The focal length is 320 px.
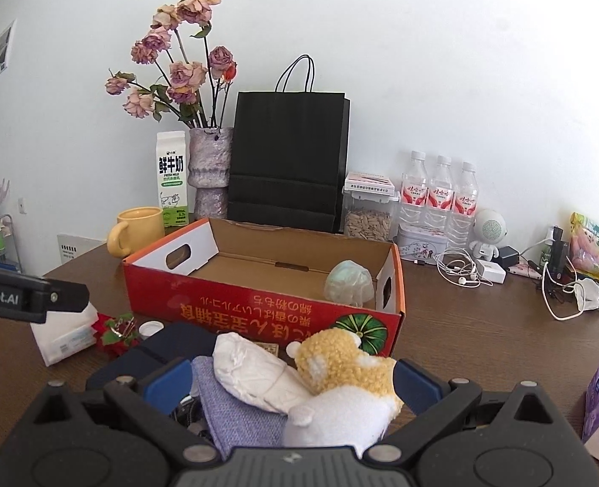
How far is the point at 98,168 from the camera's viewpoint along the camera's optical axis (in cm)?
96.6

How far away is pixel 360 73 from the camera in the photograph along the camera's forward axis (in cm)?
67.4

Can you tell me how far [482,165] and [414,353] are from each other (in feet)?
1.79

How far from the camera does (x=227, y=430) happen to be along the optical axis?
19.1 cm

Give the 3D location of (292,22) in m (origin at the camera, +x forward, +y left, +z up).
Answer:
(0.672, 0.016, 0.579)

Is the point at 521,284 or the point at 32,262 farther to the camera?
the point at 32,262

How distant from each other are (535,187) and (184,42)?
40.51 inches

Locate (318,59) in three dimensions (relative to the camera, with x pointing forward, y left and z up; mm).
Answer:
(689, -48, 462)

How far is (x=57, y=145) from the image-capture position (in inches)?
39.43

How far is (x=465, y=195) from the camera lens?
64.3 cm

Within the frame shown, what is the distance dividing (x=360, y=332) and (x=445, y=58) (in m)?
0.69

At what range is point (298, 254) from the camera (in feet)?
1.75

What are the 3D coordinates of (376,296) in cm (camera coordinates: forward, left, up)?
(45.6, -11.5, -7.7)

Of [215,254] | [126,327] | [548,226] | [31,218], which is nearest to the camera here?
[126,327]

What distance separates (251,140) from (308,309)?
19.75 inches

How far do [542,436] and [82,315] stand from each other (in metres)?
0.38

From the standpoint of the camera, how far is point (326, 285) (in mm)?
414

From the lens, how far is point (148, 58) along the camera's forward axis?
1.976 feet

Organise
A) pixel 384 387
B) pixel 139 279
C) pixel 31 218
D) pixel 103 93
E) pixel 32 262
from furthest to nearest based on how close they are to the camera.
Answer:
1. pixel 32 262
2. pixel 31 218
3. pixel 103 93
4. pixel 139 279
5. pixel 384 387

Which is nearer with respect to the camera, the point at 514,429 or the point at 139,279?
the point at 514,429

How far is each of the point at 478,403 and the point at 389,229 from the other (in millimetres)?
607

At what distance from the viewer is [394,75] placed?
654 mm

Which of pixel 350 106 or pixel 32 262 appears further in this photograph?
pixel 32 262
